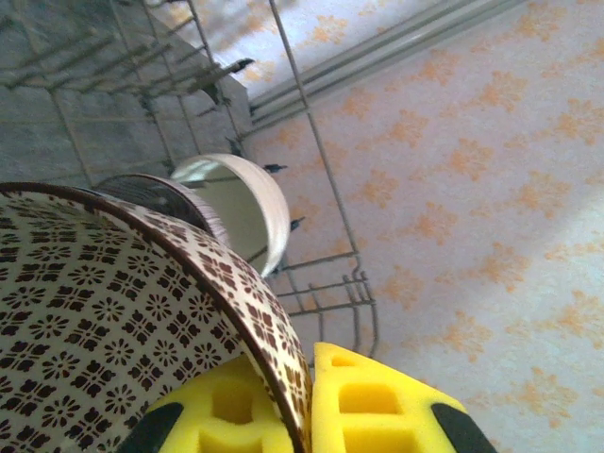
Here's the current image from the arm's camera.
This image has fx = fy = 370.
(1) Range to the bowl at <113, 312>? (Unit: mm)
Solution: Somewhere near 124 mm.
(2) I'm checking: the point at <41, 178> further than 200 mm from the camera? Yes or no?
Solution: yes
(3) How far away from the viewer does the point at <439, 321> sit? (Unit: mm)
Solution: 456 mm, roughly.
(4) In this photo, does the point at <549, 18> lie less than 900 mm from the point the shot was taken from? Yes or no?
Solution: yes
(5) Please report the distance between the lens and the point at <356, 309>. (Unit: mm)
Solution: It's roughly 505 mm from the lens.
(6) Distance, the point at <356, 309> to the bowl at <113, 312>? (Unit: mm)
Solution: It's about 413 mm.
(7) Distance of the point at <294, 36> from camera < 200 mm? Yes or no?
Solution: no
